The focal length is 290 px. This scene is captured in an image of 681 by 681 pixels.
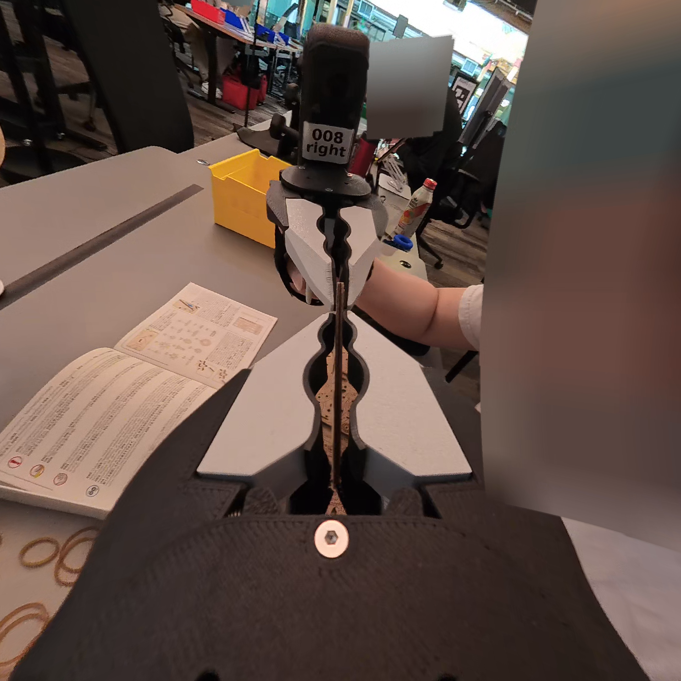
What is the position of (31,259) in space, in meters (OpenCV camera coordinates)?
(-0.395, -0.103, 0.365)

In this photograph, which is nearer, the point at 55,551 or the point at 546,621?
the point at 546,621

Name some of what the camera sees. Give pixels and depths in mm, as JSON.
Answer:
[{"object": "open instruction booklet", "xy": [129, 387], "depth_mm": 280}, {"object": "yellow bin", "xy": [239, 199], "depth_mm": 518}, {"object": "thin laser-cut wooden sheet", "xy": [337, 368], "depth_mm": 149}]

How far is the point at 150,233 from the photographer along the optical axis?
0.481 meters

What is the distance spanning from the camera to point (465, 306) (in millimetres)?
411

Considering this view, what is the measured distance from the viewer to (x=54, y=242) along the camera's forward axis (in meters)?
0.396

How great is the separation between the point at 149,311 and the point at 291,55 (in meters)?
6.562

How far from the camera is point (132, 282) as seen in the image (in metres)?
0.397

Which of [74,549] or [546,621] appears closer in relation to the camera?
[546,621]

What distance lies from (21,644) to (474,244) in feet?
13.413

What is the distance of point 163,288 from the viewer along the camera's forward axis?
1.344 ft

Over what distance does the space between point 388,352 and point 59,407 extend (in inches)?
12.18

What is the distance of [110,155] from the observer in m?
1.966

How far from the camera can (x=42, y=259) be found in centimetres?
37.1

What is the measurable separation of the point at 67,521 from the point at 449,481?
0.301 metres

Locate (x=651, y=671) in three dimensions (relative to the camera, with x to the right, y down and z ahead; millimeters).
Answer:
(183, 195, 168)

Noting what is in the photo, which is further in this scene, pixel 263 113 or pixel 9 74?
pixel 263 113

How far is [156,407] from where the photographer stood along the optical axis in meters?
0.277
